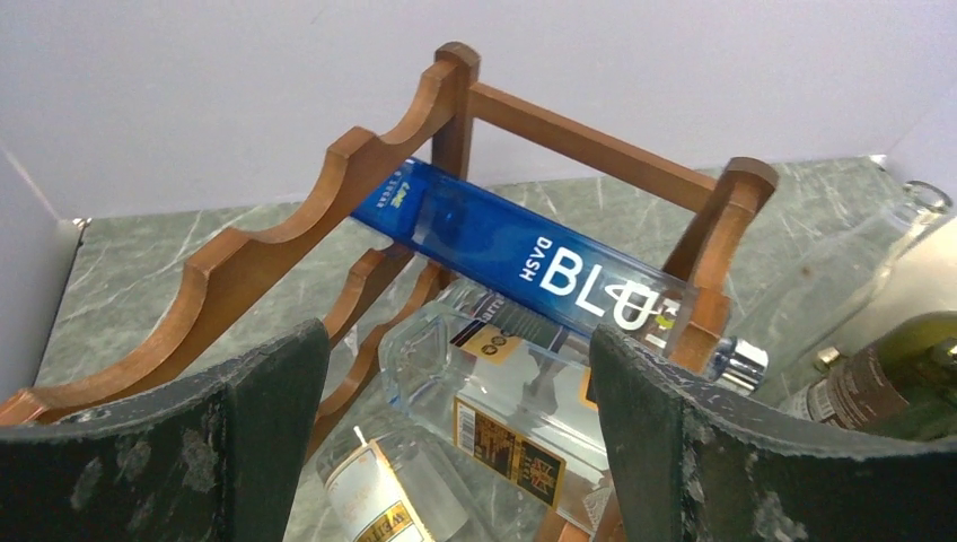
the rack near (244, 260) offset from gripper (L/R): 10.2 cm to the left
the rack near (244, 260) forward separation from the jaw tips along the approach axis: 6.5 cm
